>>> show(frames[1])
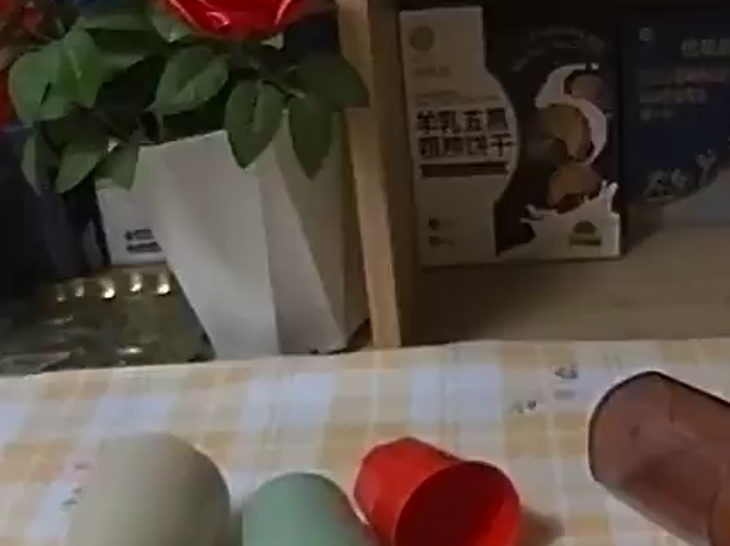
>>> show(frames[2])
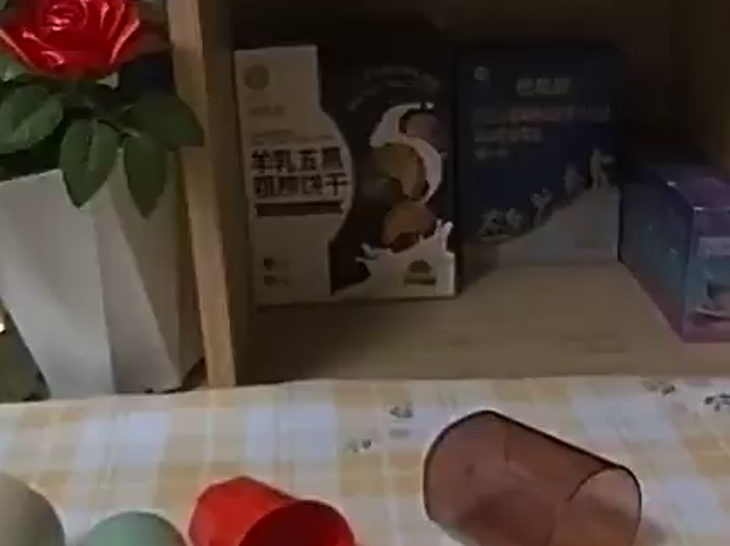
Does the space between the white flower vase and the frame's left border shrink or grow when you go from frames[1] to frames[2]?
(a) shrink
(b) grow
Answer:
(a)
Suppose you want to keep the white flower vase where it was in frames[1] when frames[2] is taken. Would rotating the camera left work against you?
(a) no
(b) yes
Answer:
(a)
